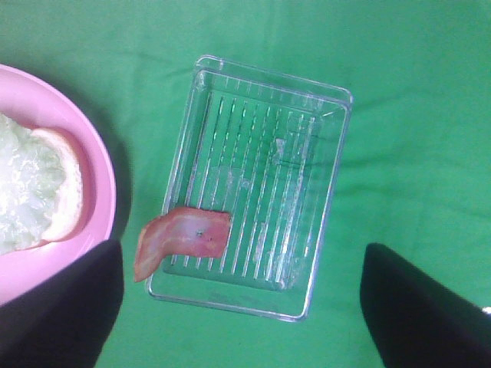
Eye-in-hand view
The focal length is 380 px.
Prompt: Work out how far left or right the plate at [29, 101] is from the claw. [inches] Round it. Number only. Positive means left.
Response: +7

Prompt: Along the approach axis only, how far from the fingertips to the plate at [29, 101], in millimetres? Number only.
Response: 210

